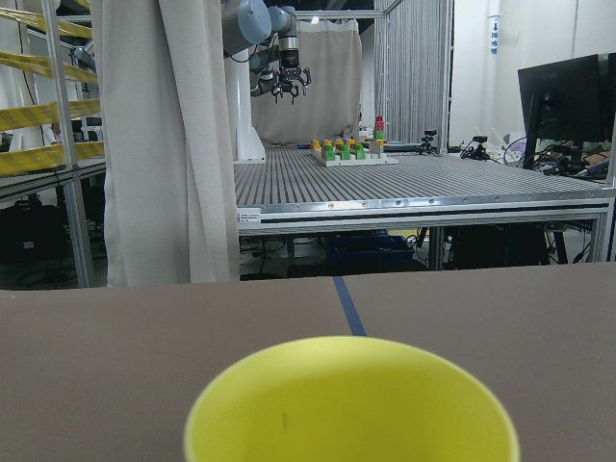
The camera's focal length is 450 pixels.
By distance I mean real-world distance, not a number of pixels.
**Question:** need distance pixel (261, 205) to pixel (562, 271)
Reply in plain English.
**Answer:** About 697 millimeters apart.

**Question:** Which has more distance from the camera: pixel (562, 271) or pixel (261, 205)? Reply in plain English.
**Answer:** Looks like pixel (261, 205).

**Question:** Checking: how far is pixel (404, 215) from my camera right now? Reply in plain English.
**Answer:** 1067 millimeters or so.

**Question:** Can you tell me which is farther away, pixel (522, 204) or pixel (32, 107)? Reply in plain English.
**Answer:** Pixel (32, 107) sits farther back.

